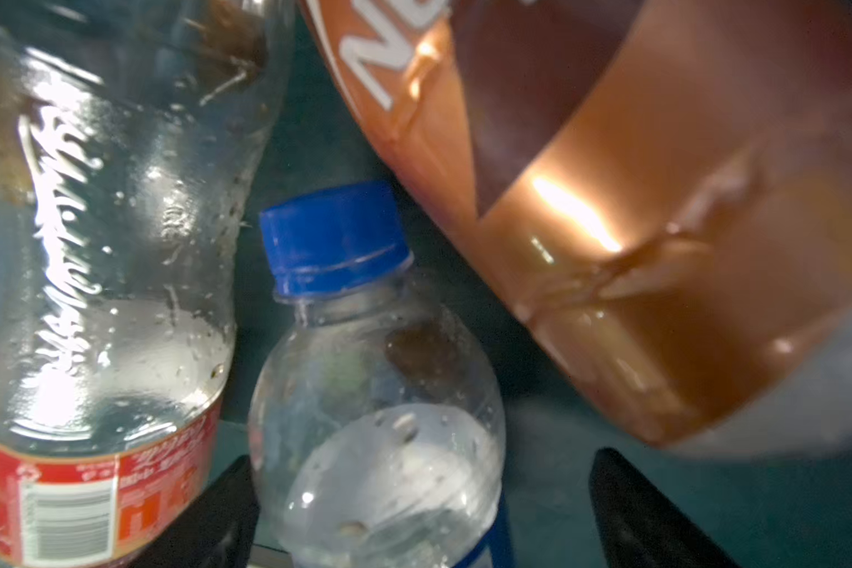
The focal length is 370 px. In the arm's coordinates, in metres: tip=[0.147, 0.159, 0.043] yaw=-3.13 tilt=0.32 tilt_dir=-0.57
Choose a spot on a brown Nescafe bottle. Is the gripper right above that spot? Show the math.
Brown Nescafe bottle: at (654, 126)
Spot straight below the gripper: (410, 471)
Error right in the picture ≈ 0.034 m
Error up in the picture ≈ 0.077 m
Picture right, in the arm's axes = (cos(yaw), sin(yaw)) = (cos(-3.13), sin(-3.13)) = (-1.000, -0.012)
Picture up, in the arm's axes = (-sin(yaw), cos(yaw)) = (0.012, -1.000)
Move = error right × picture right + error up × picture up = 0.034 × (-1.000, -0.012) + 0.077 × (0.012, -1.000) = (-0.033, -0.077) m
New position = tip + move = (0.147, 0.159) + (-0.033, -0.077) = (0.114, 0.082) m
Distance to move = √((-0.033)² + (-0.077)²) = 0.084 m
Lined up (within 0.02 m)? 0.084 ≥ 0.02, so no
